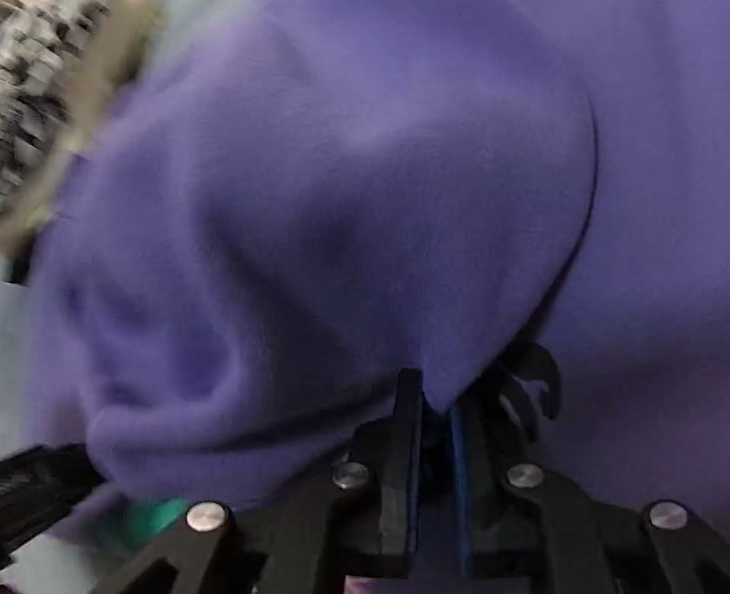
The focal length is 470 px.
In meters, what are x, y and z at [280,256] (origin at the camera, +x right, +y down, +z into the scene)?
(-0.020, -0.009, 0.111)

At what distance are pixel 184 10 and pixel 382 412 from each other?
1.552 ft

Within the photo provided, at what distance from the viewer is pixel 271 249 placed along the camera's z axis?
4.37 inches

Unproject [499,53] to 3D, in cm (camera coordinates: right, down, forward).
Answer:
(3.7, -6.9, 11.7)

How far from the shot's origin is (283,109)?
0.382ft

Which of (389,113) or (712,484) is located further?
(389,113)

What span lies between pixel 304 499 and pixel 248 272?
5.7 cm

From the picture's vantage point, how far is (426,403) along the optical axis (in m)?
0.109

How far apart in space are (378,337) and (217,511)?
0.057 meters

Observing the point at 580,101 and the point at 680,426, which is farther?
the point at 580,101

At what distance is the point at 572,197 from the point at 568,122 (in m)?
0.022

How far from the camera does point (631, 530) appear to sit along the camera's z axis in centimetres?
6.3

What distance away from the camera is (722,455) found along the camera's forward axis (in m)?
0.079

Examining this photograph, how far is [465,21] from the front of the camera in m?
0.121

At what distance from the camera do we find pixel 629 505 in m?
0.089

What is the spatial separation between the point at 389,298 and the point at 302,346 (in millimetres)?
24

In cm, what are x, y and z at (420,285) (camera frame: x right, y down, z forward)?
(1.3, -0.3, 10.9)

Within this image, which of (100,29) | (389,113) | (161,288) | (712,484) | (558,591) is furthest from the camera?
(100,29)

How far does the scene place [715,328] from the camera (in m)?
0.086

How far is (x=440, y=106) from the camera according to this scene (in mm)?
108

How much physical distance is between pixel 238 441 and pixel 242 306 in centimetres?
3.7

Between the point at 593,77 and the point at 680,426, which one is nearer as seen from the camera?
the point at 680,426

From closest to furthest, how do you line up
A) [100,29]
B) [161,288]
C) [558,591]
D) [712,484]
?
[558,591]
[712,484]
[161,288]
[100,29]
